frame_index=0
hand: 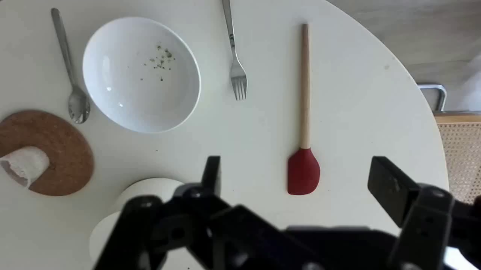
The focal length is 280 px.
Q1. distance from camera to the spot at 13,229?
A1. approximately 61.7 centimetres

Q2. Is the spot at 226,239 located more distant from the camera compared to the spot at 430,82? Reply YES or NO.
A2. NO

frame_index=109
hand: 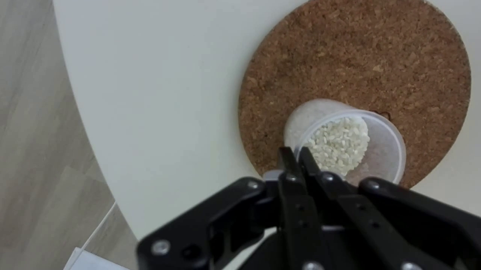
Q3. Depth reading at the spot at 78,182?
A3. approximately 107.5 centimetres

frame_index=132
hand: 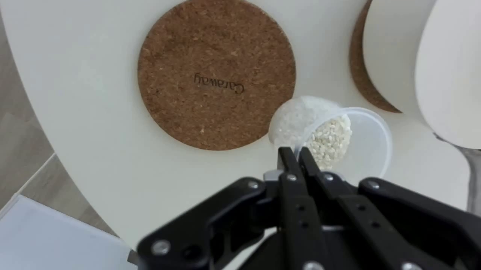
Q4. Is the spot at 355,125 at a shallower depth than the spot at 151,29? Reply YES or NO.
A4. YES

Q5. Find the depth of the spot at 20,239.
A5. approximately 111.0 centimetres

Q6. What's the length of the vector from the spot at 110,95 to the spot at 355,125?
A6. approximately 27.4 centimetres

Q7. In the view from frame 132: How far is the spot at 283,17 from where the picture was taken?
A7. approximately 31.0 centimetres

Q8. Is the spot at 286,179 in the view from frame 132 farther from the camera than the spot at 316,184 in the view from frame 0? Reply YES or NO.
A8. NO

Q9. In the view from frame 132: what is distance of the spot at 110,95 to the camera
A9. approximately 32.9 centimetres

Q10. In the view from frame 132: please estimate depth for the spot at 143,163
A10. approximately 37.6 centimetres

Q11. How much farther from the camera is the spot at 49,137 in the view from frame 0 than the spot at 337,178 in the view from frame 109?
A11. 38.9 centimetres

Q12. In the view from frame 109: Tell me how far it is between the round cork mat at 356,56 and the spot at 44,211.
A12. approximately 132.2 centimetres

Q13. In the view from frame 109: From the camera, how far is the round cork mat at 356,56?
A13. approximately 20.9 centimetres

